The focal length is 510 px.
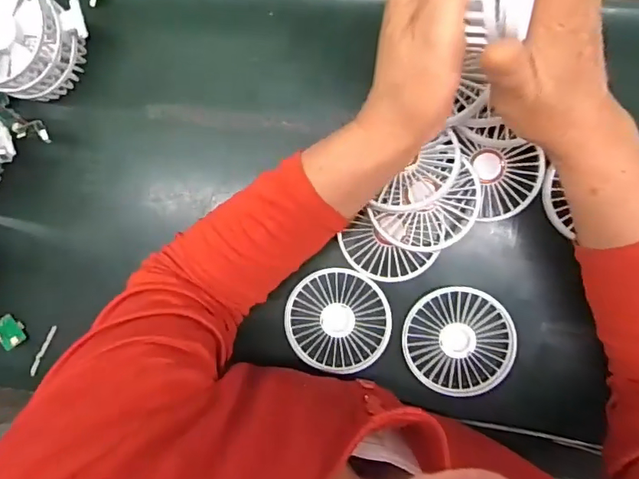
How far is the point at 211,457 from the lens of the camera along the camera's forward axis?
0.766 feet

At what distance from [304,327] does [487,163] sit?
205mm

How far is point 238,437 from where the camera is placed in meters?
0.259

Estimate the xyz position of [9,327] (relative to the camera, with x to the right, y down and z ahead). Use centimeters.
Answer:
(-29.5, 8.4, 46.1)

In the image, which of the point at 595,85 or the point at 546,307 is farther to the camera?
the point at 546,307

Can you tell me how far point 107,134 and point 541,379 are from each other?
1.444 ft

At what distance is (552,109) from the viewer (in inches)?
11.31

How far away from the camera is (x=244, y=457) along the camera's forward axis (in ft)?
0.810

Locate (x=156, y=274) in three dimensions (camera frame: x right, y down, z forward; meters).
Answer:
(-0.117, 0.025, 0.355)

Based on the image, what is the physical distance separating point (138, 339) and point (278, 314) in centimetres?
16.9

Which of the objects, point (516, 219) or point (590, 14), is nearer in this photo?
point (590, 14)

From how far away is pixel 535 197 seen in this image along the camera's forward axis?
1.397 ft

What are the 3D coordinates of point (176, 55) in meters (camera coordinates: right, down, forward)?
(-0.129, -0.166, 0.449)

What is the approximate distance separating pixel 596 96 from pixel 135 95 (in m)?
0.365

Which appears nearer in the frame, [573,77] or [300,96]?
[573,77]

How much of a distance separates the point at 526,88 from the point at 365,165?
0.312 ft

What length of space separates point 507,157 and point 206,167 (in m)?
0.258

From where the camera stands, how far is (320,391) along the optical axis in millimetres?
357

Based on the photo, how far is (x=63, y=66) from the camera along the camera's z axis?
1.406ft

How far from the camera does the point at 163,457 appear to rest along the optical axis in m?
0.214

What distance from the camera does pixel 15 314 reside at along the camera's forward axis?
46.7cm
